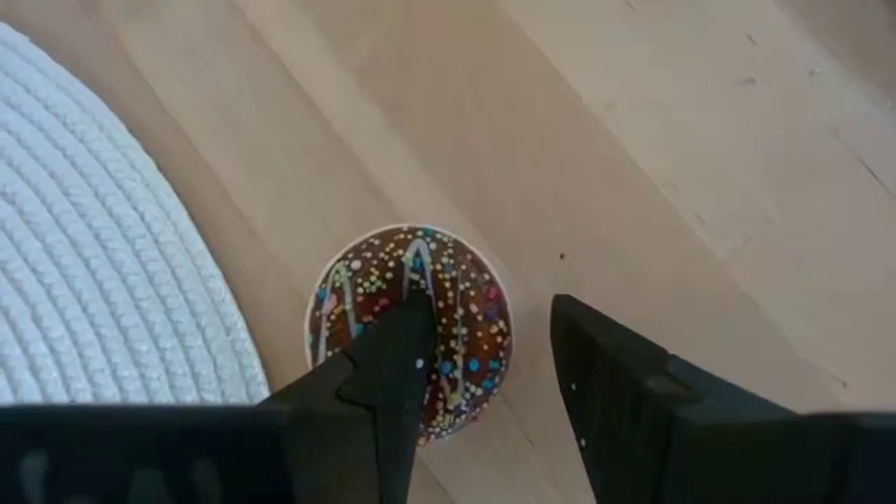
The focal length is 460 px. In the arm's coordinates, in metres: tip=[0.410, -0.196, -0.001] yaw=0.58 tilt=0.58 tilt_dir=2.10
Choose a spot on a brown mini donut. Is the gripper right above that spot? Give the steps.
Brown mini donut: at (406, 259)
Going straight down, the gripper lands at: (490, 325)
Gap right in the image ≈ -0.020 m
Gap up in the image ≈ 0.014 m
Image right, in the arm's axes = (cos(yaw), sin(yaw)) = (cos(0.58), sin(0.58)) = (0.836, 0.548)
Image up, in the arm's axes = (-sin(yaw), cos(yaw)) = (-0.548, 0.836)
Move = gap right × image right + gap up × image up = -0.020 × (0.836, 0.548) + 0.014 × (-0.548, 0.836) = (-0.024, 0.001) m
Goal = tip + move = (0.410, -0.196) + (-0.024, 0.001) = (0.386, -0.195) m
Distance to move = √((-0.024)² + 0.001²) = 0.024 m
Lined up (within 0.02 m)? 0.024 ≥ 0.02, so no
